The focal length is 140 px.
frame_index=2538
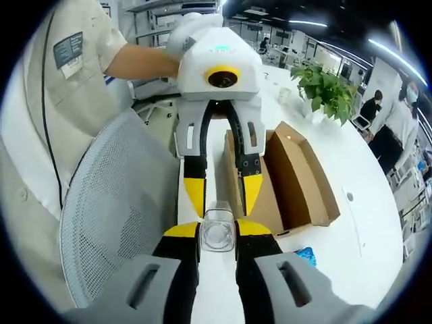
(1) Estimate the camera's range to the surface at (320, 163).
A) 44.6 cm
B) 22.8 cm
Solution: A)
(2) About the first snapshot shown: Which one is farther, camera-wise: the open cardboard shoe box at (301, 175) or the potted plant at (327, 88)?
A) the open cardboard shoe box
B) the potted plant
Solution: B)
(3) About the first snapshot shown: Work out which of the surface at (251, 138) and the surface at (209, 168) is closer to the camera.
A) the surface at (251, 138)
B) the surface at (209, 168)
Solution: A)
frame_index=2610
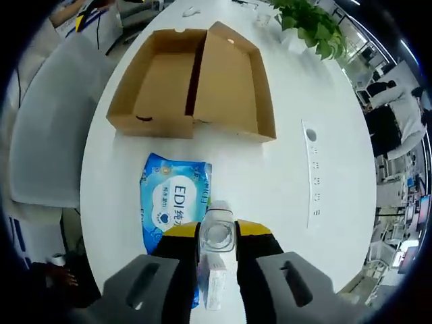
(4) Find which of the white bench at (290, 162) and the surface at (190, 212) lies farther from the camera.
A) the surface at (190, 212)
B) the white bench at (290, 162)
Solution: B)
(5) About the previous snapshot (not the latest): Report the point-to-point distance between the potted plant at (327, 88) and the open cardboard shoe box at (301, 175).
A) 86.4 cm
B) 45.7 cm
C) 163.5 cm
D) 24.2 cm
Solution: B)
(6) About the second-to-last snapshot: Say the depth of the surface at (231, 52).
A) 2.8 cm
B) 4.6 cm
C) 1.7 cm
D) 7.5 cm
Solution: D)
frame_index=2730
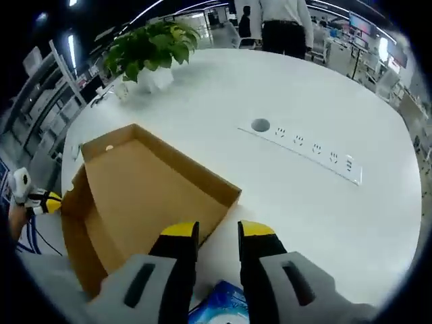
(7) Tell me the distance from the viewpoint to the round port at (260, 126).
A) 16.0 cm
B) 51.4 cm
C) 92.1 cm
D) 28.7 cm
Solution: D)
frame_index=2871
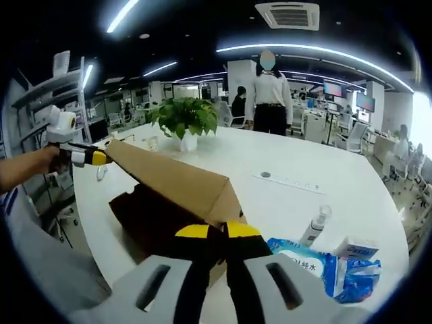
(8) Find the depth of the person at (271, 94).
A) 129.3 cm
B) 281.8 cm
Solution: A)
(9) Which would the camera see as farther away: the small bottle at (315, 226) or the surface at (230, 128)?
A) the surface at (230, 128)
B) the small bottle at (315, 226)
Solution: A)
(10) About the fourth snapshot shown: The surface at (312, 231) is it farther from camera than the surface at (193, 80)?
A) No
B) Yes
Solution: A)
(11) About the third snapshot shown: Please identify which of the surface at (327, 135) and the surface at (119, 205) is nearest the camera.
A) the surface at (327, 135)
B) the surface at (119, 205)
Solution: B)
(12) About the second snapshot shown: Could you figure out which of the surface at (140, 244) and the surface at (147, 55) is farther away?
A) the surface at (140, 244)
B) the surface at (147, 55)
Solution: B)
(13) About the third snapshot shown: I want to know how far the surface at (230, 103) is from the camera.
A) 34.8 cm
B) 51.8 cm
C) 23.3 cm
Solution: A)
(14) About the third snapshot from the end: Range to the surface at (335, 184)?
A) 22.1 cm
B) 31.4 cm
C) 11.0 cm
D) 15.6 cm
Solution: B)
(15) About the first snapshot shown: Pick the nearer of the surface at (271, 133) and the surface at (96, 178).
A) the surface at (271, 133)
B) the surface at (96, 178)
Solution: B)
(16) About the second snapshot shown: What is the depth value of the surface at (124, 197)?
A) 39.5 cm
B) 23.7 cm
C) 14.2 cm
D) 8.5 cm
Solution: B)
